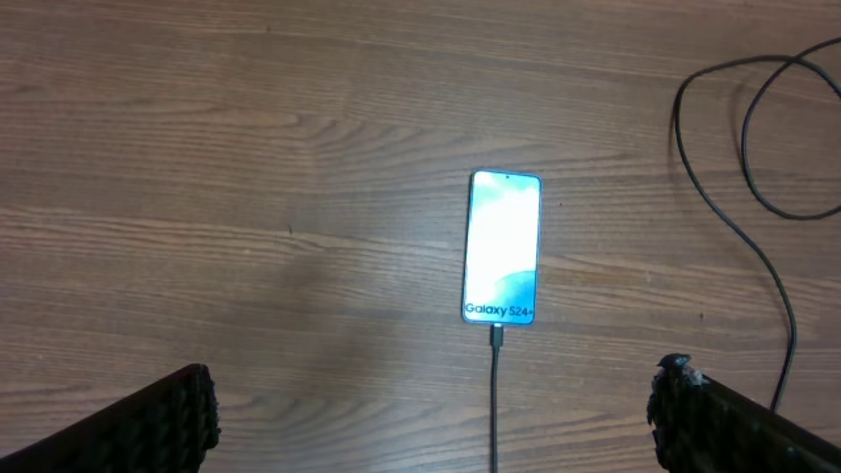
**Question:** How long would the phone near (503, 218) be if I held it up to a ruler in cm? Answer in a sentence.
**Answer:** Measured end to end, the phone near (503, 218) is approximately 15.8 centimeters.

**Question:** Looking at this photo, what's the depth of the phone near (503, 218) in cm? Answer in a sentence.
**Answer:** The distance between the camera and the phone near (503, 218) comes out to 44.8 centimeters.

**Question:** Wider than 3 centimeters? I mean the phone near (503, 218). Reply YES or NO.
**Answer:** YES

